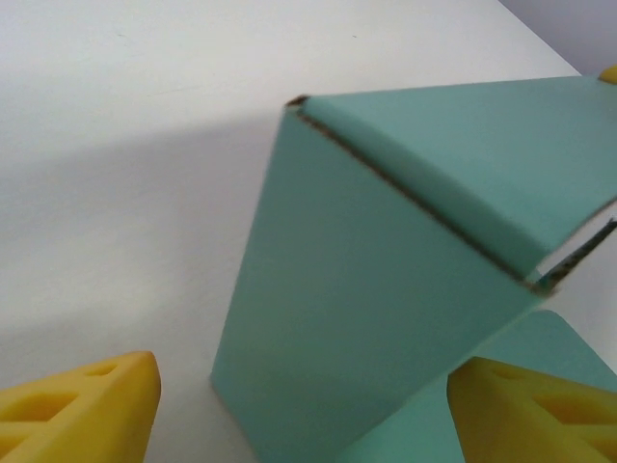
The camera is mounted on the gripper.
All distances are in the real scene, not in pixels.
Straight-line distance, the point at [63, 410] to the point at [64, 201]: 10.1 cm.
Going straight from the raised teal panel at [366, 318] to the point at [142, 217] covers 11.8 cm.
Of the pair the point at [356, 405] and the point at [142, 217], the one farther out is the point at [142, 217].
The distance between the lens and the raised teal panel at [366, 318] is 6.2 cm.
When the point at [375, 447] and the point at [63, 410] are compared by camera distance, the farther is the point at [375, 447].
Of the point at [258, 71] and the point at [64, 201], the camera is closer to the point at [64, 201].
